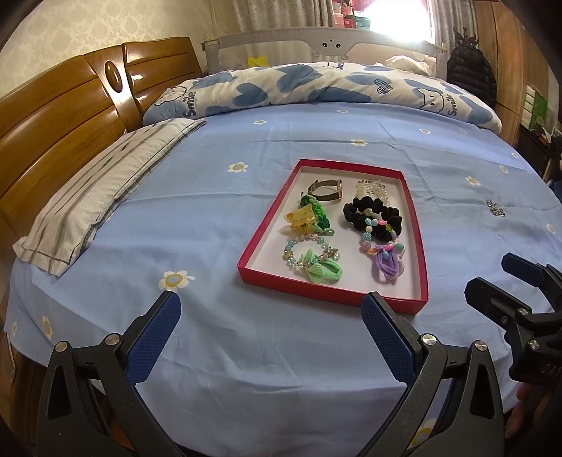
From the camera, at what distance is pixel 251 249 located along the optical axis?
264mm

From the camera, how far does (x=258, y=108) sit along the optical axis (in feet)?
2.70

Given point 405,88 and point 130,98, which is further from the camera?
point 130,98

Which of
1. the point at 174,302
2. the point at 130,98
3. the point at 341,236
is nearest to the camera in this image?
the point at 174,302

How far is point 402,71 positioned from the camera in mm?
792

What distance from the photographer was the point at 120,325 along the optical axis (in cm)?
20.6

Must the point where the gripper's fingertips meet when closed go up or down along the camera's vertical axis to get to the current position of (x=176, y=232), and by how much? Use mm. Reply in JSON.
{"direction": "up", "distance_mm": 33}

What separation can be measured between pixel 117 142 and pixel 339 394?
3.336 feet

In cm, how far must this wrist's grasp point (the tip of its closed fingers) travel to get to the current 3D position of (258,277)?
10.3

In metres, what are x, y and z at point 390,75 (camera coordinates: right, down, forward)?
(0.591, -0.777, 0.744)

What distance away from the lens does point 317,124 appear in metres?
0.62

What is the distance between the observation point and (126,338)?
0.211 feet

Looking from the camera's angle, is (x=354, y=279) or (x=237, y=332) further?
(x=354, y=279)

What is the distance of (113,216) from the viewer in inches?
15.76

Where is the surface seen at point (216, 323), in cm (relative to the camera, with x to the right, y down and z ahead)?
(-5.8, 9.7, 21.0)

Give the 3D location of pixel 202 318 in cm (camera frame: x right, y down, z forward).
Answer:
(-7.5, 9.4, 21.4)

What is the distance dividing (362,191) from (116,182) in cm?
56.4

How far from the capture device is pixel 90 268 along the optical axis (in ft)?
0.94

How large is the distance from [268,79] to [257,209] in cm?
74.0

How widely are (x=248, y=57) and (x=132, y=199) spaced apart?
1522mm

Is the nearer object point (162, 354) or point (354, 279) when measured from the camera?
point (162, 354)

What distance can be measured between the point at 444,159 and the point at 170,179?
0.72 metres

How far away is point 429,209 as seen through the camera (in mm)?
309

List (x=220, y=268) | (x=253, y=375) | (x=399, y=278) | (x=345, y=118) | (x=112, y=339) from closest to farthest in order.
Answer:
(x=112, y=339) < (x=253, y=375) < (x=399, y=278) < (x=220, y=268) < (x=345, y=118)

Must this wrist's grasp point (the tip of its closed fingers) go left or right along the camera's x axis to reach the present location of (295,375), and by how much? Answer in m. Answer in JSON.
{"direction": "right", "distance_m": 0.022}

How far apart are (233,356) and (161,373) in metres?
0.09

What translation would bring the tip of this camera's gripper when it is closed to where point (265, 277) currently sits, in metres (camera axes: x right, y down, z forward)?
(-0.006, 0.014, 0.097)
